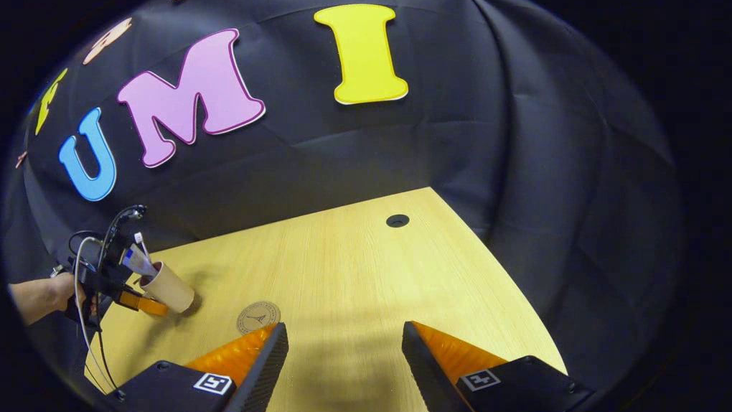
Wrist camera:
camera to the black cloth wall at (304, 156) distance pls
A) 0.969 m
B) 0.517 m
B
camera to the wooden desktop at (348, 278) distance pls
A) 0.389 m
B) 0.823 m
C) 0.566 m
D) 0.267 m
A
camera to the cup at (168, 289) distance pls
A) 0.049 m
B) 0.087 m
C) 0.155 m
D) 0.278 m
D
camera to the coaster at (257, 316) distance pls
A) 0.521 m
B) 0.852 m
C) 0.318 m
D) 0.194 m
C
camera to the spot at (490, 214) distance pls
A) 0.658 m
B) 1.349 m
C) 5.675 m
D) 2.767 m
A
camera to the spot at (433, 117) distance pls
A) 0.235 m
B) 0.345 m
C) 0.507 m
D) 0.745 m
C
